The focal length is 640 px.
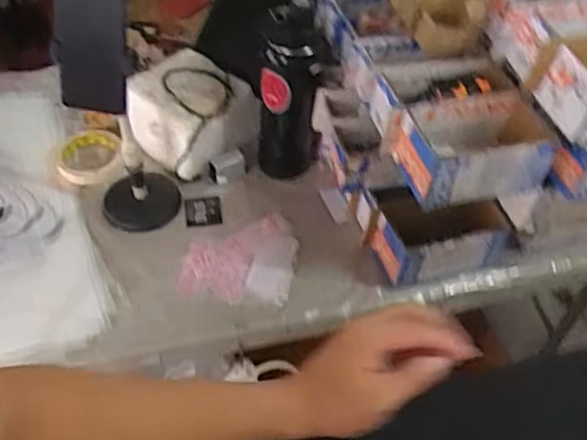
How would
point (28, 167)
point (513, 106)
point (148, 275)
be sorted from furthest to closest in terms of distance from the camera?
point (28, 167)
point (148, 275)
point (513, 106)

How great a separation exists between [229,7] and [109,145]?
1.054 feet

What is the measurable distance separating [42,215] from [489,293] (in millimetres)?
630

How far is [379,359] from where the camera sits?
479mm

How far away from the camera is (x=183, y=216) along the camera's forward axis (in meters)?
0.928

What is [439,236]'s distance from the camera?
0.831m

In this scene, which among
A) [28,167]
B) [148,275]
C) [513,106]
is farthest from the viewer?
[28,167]

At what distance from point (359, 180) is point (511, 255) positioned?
251 millimetres

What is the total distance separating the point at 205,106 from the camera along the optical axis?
36.85 inches

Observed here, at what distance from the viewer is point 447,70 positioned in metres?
0.787

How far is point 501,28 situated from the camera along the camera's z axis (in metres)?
0.761

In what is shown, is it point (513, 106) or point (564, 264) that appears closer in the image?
point (513, 106)

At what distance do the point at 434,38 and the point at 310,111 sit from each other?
0.207m

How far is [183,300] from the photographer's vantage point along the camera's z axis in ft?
2.685

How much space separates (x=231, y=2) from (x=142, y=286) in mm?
537

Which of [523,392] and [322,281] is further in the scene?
[322,281]

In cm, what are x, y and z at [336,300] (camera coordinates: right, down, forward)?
(5.5, 10.3, 81.2)

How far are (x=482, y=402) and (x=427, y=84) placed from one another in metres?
0.387

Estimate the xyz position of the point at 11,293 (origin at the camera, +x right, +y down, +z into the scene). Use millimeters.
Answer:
(-357, 93, 809)

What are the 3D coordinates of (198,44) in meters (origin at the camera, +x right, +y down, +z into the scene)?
(-0.156, -0.287, 1.027)

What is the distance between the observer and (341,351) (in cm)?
46.7

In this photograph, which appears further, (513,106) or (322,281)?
(322,281)

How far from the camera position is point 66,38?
81.5 cm
